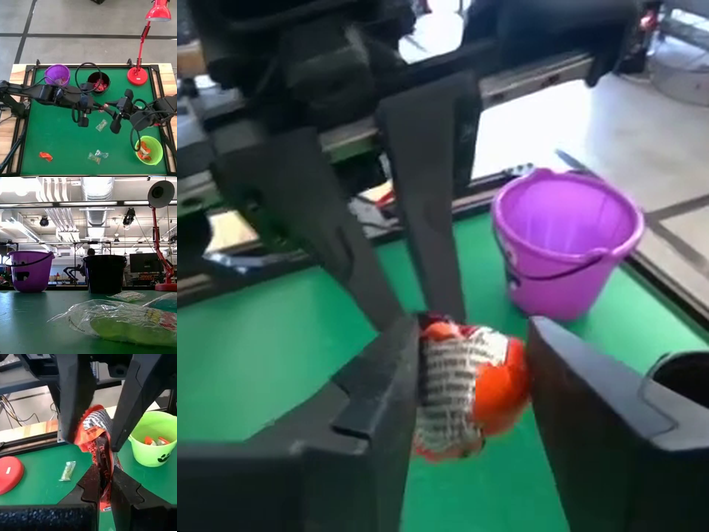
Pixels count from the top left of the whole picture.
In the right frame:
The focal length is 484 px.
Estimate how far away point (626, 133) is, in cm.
287.1
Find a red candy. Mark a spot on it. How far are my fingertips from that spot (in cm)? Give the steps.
Where the fingertips would meet: pixel (486, 346), depth: about 10.9 cm
Red candy: pixel (462, 387), depth: about 10.2 cm
Forward = object depth - fingertip depth = 10.2 - 10.9 = -0.7 cm
Right of the fingertips: about -0.6 cm
Down from the fingertips: about 0.8 cm
Total distance = sqrt(forward^2 + right^2 + down^2) = sqrt((-0.7)^2 + (-0.6)^2 + 0.8^2) = 1.2 cm
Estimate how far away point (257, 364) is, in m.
0.551
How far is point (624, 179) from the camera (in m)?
2.488
